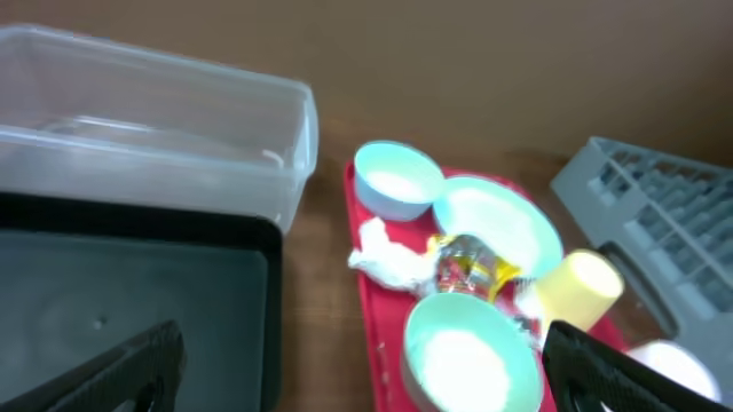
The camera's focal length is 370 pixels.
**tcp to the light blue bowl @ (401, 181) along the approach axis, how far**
Roughly 37.7 cm.

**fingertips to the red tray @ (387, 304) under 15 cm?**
No.

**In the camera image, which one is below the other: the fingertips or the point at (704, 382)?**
The point at (704, 382).

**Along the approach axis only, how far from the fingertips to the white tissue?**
Roughly 22.8 cm.

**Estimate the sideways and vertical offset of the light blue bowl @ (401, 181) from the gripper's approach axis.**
4.4 cm to the right, 11.0 cm down.

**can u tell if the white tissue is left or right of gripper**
Right.

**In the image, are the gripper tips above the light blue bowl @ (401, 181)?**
No.

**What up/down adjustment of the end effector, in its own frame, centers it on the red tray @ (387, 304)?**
17.6 cm down.

